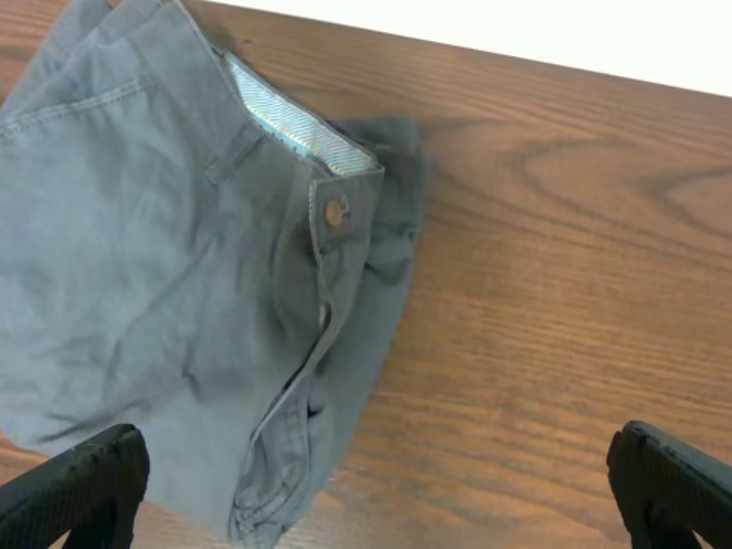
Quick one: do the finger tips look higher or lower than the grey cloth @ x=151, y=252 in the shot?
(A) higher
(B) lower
B
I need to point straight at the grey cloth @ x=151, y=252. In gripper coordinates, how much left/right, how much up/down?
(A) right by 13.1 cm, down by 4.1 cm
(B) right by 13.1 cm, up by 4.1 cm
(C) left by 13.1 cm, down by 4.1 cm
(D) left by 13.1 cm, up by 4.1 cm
C
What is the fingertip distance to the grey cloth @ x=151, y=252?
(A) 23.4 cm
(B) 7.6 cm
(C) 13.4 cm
A
